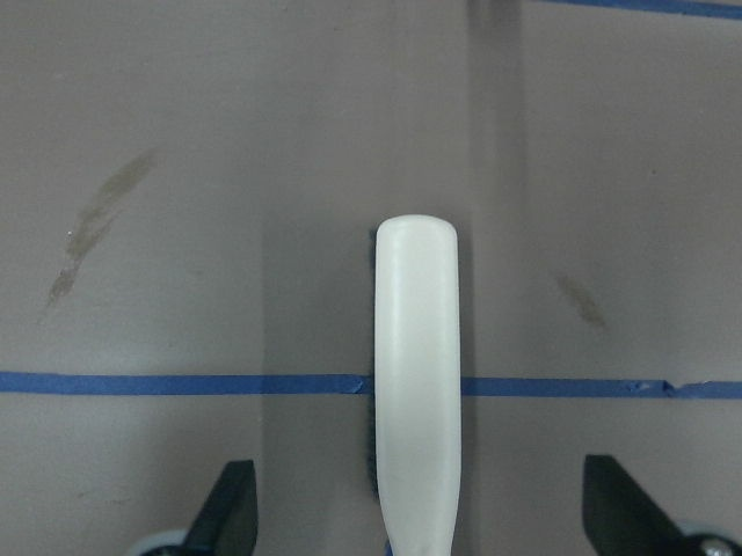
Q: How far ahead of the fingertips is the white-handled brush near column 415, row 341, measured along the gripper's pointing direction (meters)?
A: 0.081 meters
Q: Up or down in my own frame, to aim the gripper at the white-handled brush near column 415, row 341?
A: Up
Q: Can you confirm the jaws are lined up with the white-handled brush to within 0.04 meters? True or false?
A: True
